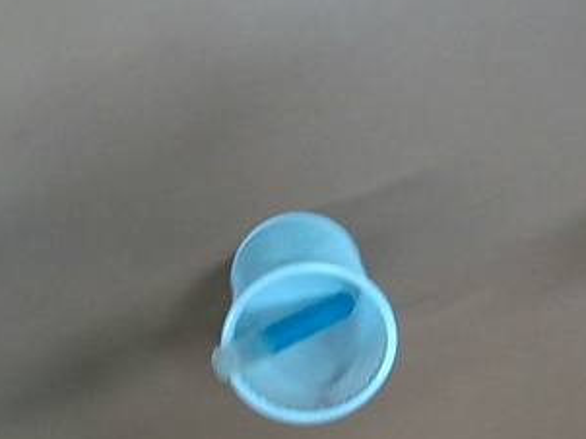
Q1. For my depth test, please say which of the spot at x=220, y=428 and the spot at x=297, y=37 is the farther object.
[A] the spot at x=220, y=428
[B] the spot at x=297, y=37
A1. [A] the spot at x=220, y=428

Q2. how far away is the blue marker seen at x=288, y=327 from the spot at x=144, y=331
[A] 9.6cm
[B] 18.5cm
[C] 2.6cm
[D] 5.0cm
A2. [A] 9.6cm

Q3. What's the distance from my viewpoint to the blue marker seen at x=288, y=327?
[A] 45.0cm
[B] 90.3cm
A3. [A] 45.0cm

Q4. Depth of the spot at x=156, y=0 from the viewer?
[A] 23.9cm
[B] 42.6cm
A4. [B] 42.6cm

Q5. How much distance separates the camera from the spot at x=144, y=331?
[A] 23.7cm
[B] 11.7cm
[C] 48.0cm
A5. [C] 48.0cm

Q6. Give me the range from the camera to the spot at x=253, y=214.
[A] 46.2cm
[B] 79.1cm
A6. [A] 46.2cm

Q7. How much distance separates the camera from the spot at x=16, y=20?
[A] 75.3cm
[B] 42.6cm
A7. [B] 42.6cm

